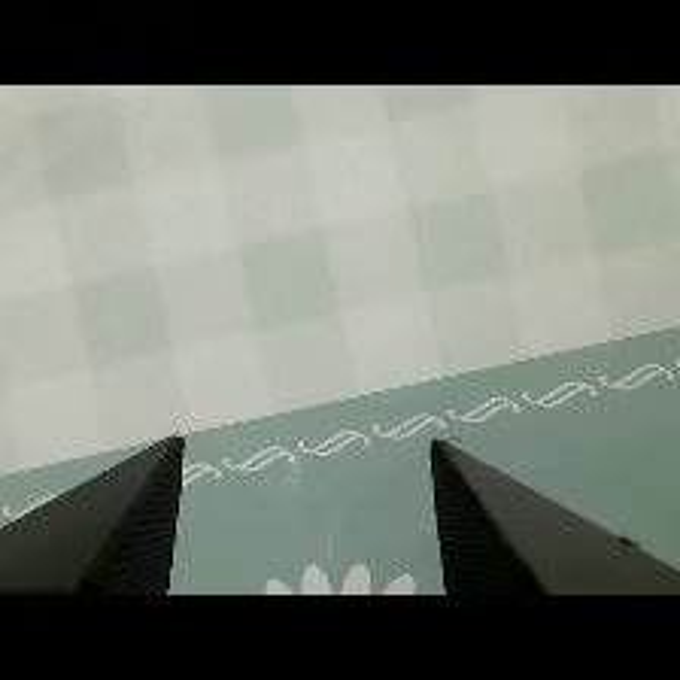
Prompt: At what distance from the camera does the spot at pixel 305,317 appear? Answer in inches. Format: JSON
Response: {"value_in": 13}

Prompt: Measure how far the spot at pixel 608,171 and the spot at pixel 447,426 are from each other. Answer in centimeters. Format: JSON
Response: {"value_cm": 13}

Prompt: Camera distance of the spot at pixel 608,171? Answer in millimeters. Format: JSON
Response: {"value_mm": 318}

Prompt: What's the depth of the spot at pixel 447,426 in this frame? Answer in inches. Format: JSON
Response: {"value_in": 13}

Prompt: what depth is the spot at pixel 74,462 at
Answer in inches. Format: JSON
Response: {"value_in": 13}

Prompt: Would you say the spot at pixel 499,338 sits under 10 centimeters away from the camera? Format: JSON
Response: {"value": false}

